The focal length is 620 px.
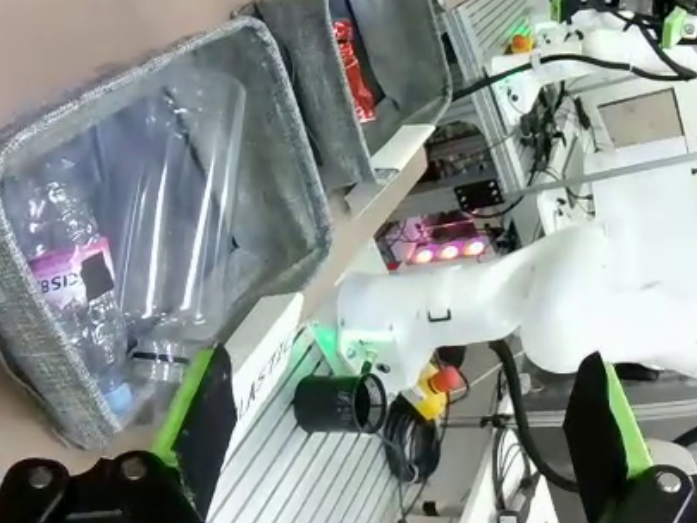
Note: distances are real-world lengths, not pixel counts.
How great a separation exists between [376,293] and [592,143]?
1926mm

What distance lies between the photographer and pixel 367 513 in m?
0.957

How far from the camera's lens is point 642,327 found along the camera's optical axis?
0.698 meters

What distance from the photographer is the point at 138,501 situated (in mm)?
96

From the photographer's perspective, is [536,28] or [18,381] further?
[536,28]

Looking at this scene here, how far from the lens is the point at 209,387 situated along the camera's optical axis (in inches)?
5.26

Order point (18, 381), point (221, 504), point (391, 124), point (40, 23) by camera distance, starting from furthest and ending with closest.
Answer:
point (391, 124) → point (221, 504) → point (40, 23) → point (18, 381)

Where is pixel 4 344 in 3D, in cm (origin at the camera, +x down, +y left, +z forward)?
(5.3, 20.7, 33.6)

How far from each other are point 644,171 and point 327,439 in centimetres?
138.5

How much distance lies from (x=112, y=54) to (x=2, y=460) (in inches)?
12.87

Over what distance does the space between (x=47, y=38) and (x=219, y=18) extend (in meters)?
0.212

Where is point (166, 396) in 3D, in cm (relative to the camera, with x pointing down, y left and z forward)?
(10.4, 13.9, 45.8)

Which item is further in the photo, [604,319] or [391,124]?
[391,124]

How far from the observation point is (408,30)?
822mm

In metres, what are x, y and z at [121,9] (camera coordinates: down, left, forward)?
(-0.214, 0.197, 0.482)

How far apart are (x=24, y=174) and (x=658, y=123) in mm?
2551

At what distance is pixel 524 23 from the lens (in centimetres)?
233.7

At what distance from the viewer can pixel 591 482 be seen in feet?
0.394

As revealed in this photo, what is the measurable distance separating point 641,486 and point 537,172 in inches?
81.04

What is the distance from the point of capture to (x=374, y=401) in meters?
0.848

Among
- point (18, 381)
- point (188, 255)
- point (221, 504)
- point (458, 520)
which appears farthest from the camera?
point (458, 520)

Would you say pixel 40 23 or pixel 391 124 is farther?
pixel 391 124

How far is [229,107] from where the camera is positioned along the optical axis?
517 millimetres
